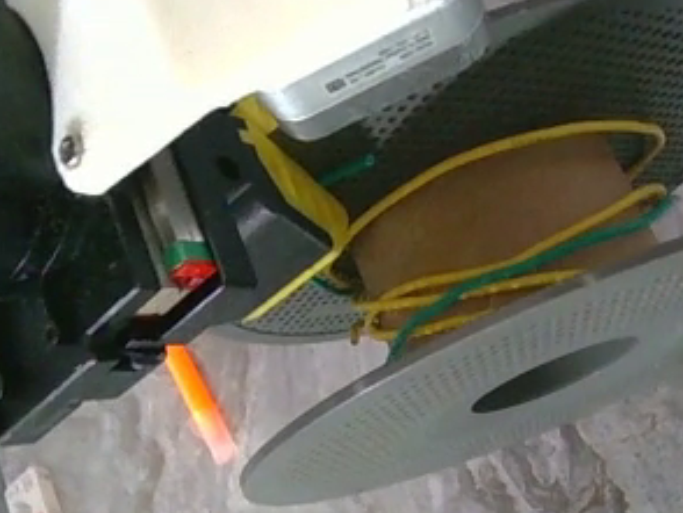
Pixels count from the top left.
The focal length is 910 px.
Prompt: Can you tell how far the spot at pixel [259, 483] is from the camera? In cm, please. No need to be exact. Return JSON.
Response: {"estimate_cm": 24}

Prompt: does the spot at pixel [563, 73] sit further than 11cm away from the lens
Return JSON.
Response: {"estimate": true}

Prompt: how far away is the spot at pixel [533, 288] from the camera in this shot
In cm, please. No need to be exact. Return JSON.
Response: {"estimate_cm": 24}

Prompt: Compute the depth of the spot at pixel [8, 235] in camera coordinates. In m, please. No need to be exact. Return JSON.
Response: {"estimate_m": 0.17}

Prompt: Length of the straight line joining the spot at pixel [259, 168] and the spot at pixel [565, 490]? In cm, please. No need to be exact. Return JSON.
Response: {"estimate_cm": 28}

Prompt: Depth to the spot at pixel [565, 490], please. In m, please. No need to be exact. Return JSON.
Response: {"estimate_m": 0.42}

